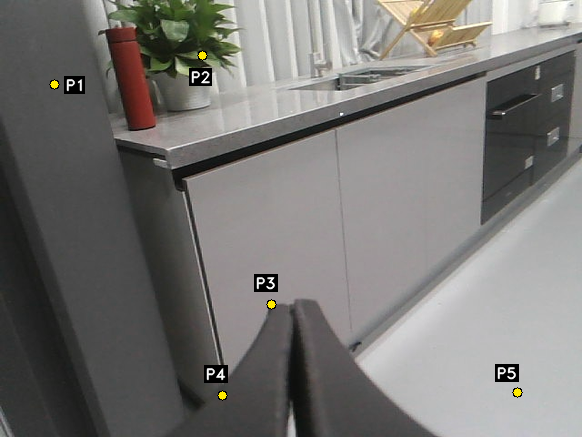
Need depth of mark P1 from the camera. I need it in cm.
67.5

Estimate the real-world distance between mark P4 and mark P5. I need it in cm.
137.0

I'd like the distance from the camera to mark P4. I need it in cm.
7.5

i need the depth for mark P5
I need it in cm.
121.0

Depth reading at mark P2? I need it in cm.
121.0

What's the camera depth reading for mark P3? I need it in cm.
115.2

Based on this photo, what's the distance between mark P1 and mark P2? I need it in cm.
59.3

